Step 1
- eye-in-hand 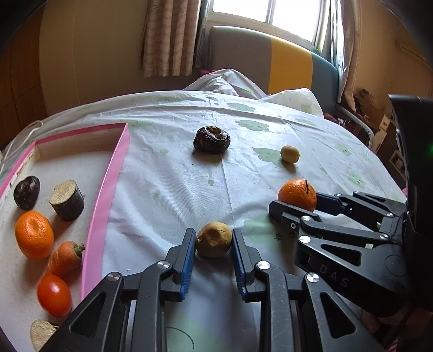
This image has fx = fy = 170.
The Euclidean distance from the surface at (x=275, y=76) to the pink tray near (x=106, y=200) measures 45.4 inches.
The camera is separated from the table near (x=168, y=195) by 6.0 inches.
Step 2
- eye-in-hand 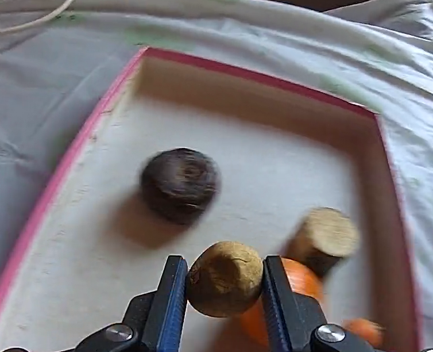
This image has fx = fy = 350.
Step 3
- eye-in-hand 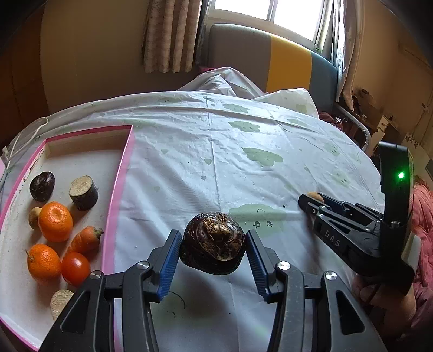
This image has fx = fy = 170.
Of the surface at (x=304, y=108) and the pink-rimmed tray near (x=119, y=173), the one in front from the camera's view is the pink-rimmed tray near (x=119, y=173).
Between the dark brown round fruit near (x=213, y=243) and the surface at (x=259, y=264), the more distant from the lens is the dark brown round fruit near (x=213, y=243).
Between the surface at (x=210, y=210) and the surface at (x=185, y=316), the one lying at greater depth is the surface at (x=210, y=210).
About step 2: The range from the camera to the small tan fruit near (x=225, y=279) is 4.2 inches.
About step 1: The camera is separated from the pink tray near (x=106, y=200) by 4.6 inches.
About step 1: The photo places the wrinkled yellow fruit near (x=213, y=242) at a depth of 4.1 inches.
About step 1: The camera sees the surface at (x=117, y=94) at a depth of 37.5 inches.
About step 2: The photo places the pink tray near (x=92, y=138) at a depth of 7.6 inches.
